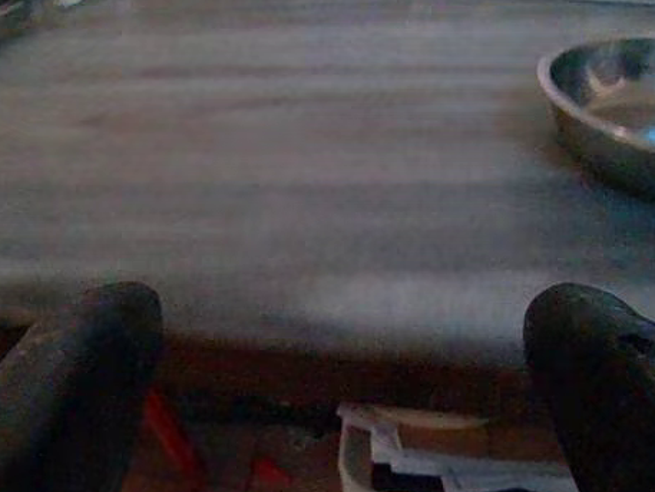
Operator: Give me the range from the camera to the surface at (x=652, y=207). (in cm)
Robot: 21.3 cm
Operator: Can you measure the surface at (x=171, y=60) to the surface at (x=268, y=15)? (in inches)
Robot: 3.9 in
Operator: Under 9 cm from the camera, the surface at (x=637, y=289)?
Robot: No
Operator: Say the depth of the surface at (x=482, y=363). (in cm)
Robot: 16.8 cm
